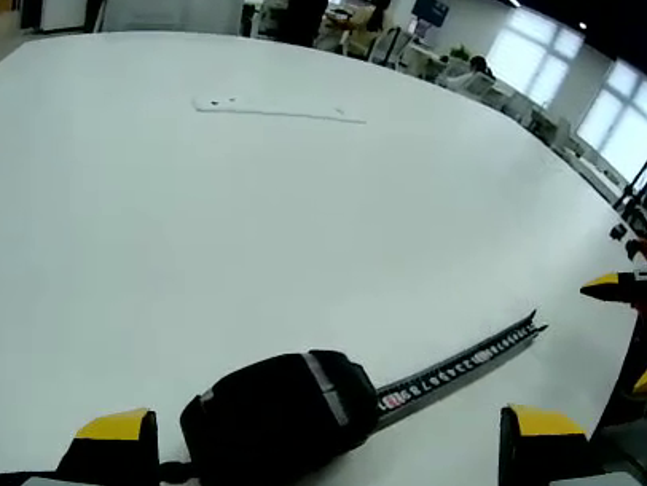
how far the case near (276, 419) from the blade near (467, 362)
The estimated distance from the blade near (467, 362) to the case near (276, 419) is 7.5 inches.
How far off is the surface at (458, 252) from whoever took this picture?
Measured from the camera, the surface at (458, 252) is 14.4 inches away.
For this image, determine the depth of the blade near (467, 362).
In this image, the depth of the blade near (467, 362) is roughly 9.4 inches.
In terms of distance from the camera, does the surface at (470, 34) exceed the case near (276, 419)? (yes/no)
yes
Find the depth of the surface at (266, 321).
The estimated depth of the surface at (266, 321) from the camera is 8.8 inches.
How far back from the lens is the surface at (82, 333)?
In camera coordinates, the surface at (82, 333) has a depth of 6.5 inches.
